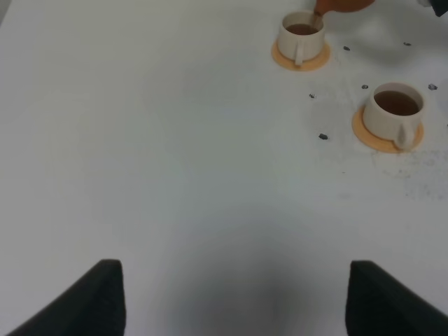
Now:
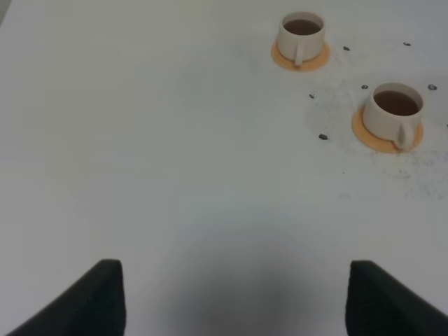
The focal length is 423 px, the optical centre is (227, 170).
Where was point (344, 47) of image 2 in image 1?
[344, 47]
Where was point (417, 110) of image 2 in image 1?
[418, 110]
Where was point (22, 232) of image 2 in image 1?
[22, 231]
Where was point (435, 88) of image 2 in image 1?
[436, 88]
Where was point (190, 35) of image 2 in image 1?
[191, 35]
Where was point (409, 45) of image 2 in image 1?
[410, 45]
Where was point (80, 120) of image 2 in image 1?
[80, 120]
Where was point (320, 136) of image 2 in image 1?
[320, 135]
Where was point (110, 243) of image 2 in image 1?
[110, 243]
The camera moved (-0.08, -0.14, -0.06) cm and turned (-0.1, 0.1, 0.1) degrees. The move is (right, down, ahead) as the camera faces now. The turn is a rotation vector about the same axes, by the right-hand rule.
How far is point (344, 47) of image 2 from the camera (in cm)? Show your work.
Match in image 1: (344, 47)
Lens distortion: small
Without the rotation = (344, 47) rotated by (0.1, -0.1, -0.1) degrees = (343, 46)
Parallax in x = 343 − 344 = -1 px, too small to triangulate
Depth by eye ≈ 53.1 cm
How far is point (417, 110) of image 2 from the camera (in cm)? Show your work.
Match in image 1: (418, 110)
Lens distortion: small
Without the rotation = (418, 110) rotated by (0.1, -0.1, -0.1) degrees = (417, 109)
Parallax in y = 109 − 110 = -1 px, too small to triangulate
Depth by eye ≈ 42.2 cm
